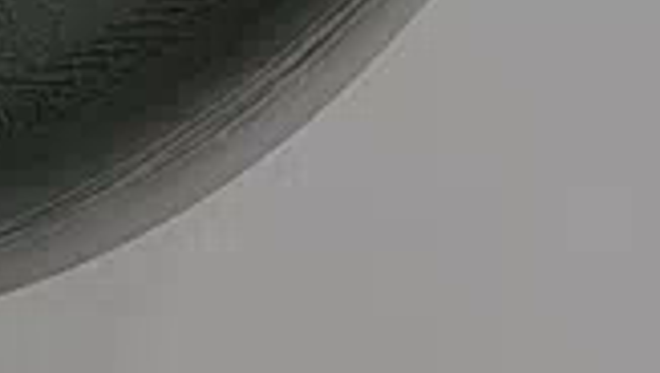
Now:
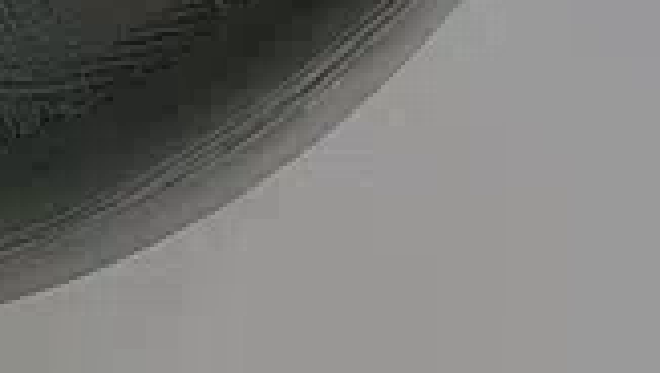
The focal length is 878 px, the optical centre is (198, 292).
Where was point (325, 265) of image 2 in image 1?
[258, 340]
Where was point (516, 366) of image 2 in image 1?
out of view
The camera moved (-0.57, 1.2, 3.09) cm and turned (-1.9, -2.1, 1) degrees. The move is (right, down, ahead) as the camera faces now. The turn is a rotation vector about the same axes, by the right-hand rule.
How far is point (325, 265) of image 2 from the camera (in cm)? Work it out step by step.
In image 1: (258, 340)
Lens distortion: small
With the camera's turn undone = (258, 340) rotated by (1.9, 2.1, -1) degrees = (291, 310)
Disparity in y = 310 - 265 = 45 px
Pixels from centre = 310 - 292 = 18 px
Depth = (focal length * move down - pixels from centre * move ahead) / disparity = (878 * 1.2 - 18 * 3.09) / 45 = (1053.6 - 55.62) / 45 = 997.98 / 45 = 22.2 cm
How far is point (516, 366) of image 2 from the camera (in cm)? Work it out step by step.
In image 1: out of view, so can't triangulate
Depth: about 22.5 cm
